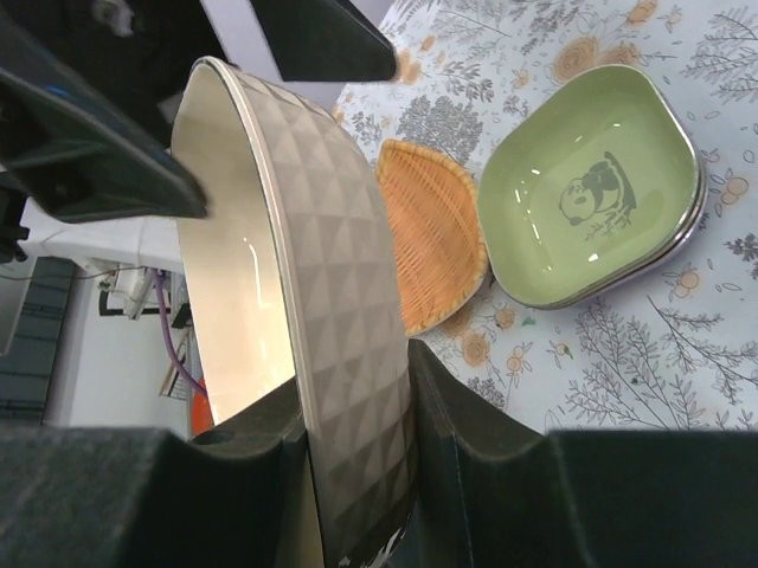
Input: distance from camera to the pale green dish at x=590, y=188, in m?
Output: The depth is 0.327 meters.
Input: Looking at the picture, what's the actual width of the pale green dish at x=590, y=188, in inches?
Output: 5.6 inches or so.
